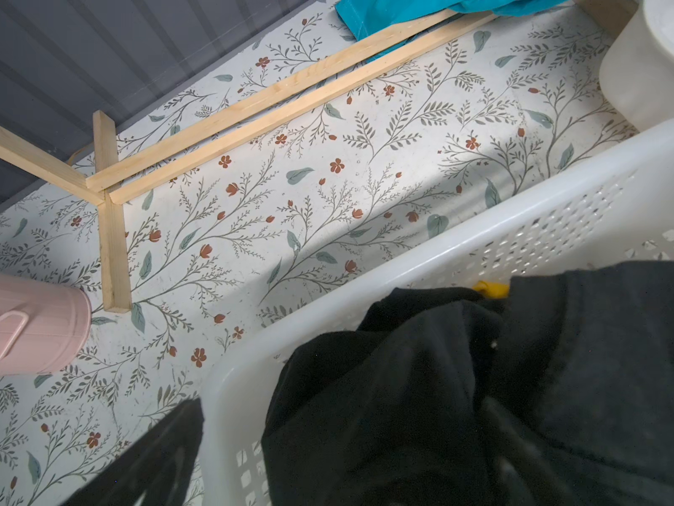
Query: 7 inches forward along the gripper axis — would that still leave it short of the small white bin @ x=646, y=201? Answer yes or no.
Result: no
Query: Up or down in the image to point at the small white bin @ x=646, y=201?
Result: Go up.
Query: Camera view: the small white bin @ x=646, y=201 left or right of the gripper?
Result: Easy: right.
